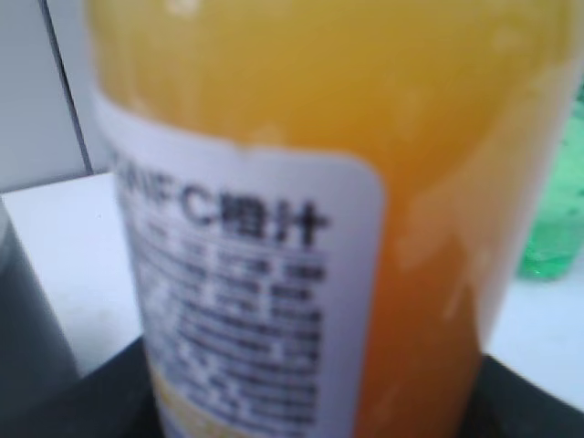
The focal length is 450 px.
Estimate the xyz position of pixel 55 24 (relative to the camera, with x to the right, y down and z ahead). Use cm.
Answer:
(-12.3, -9.3, 23.5)

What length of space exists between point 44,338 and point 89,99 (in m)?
0.165

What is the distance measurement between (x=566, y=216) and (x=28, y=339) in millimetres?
212

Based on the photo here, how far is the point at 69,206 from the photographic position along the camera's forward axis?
269 millimetres

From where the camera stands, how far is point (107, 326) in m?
0.199

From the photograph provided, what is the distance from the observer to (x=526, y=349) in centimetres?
18.9

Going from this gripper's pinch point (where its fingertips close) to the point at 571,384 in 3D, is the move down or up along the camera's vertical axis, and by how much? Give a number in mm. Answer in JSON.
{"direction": "down", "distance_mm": 39}

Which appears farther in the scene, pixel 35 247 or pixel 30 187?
pixel 30 187

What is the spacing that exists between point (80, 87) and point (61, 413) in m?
0.231

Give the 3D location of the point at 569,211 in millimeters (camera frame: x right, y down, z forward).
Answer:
(121, 3, 198)

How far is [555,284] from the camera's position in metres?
0.221

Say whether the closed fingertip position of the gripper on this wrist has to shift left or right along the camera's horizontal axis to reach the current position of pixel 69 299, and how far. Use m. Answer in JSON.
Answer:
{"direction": "left", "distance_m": 0.106}

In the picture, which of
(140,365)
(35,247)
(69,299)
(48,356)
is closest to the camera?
(140,365)

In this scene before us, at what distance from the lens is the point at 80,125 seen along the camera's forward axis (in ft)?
0.886

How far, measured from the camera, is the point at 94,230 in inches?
9.91

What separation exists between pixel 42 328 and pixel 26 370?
0.49 inches

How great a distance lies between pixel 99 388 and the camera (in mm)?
75

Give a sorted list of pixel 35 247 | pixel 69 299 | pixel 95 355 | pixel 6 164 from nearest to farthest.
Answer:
pixel 95 355 → pixel 69 299 → pixel 35 247 → pixel 6 164

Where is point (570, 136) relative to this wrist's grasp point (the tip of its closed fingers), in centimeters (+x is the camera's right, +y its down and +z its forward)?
(10.6, -5.8, 5.5)

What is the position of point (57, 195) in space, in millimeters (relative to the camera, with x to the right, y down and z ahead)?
(-144, -5, 277)

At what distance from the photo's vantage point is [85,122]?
270mm

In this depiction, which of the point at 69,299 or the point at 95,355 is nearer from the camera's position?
the point at 95,355

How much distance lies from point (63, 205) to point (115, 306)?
9.5cm

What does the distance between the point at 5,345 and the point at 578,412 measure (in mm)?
136

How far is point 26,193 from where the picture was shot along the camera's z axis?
0.278 meters

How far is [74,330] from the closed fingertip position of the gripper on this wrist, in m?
0.126

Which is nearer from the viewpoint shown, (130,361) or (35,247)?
(130,361)
